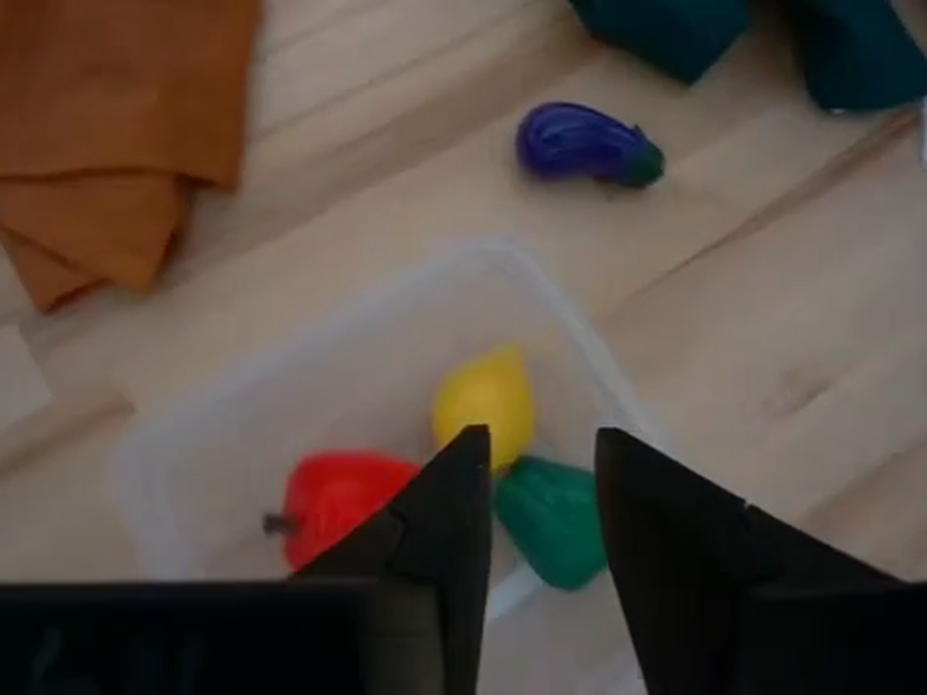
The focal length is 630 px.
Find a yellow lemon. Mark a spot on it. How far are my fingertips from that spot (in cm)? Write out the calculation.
Where the fingertips would meet: pixel (544, 463), depth ≈ 11.0 cm
Yellow lemon: pixel (485, 396), depth ≈ 24.9 cm
Forward = object depth - fingertip depth = 24.9 - 11.0 = 13.9 cm
Right of the fingertips ≈ -1.0 cm
Down from the fingertips ≈ -0.2 cm
Total distance = √(forward² + right² + down²) = √(13.9² + (-1.0)² + (-0.2)²) = 13.9 cm
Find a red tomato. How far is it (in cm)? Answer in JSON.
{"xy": [342, 485], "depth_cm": 22.8}
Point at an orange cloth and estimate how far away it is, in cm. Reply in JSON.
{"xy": [55, 107], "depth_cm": 27.1}
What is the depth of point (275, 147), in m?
0.303
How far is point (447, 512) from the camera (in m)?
0.073
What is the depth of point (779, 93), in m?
0.347
